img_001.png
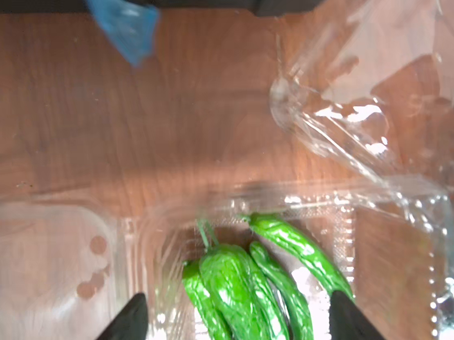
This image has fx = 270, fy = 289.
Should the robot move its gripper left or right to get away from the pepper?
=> Left
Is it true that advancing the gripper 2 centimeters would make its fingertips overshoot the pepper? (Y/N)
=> N
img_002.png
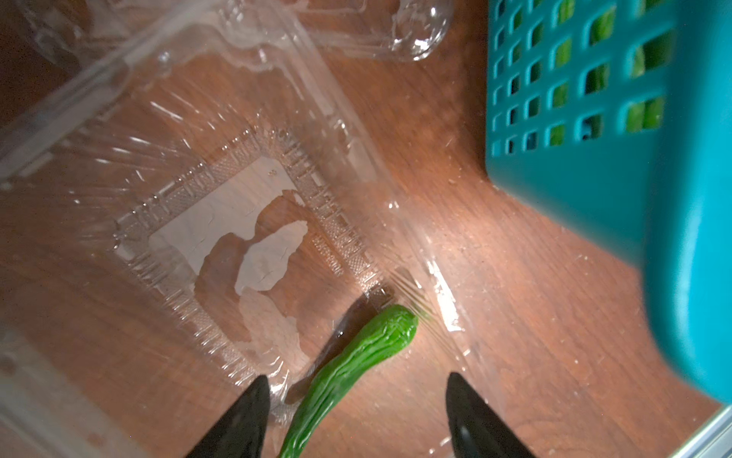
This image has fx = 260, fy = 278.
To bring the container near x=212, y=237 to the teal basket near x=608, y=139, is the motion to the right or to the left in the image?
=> Right
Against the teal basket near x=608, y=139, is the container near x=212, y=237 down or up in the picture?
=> Down
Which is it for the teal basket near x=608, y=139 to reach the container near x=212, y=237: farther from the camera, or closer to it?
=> Farther
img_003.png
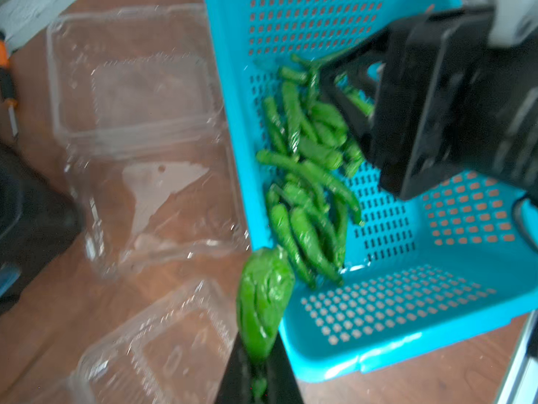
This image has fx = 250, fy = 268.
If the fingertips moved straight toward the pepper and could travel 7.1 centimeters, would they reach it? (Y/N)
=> N
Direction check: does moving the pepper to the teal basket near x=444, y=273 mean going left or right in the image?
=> Right
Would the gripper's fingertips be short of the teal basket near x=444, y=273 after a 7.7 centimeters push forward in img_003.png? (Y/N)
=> Y
